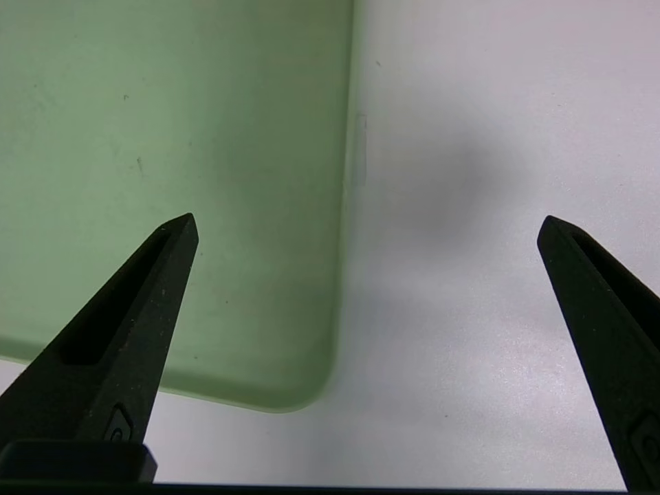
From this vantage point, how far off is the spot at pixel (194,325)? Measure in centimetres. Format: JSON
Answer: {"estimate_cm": 23.1}
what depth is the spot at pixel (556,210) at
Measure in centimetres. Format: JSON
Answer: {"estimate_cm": 18.7}
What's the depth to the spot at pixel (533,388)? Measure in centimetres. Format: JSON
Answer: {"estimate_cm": 19.9}
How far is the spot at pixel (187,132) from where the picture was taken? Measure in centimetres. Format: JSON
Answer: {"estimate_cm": 21.6}
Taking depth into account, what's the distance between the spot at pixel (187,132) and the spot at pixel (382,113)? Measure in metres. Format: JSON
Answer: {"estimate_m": 0.094}
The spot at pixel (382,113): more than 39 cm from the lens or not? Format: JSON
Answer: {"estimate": false}
